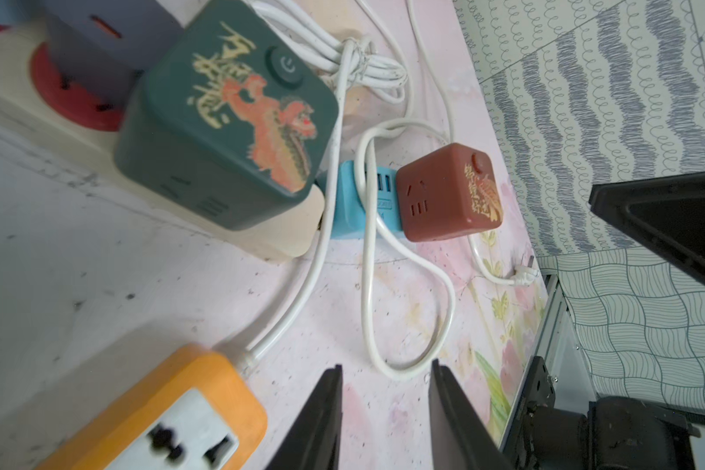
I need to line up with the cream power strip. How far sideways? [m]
0.118 m to the left
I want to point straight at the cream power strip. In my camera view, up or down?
up
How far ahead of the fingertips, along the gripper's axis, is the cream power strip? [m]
0.053 m
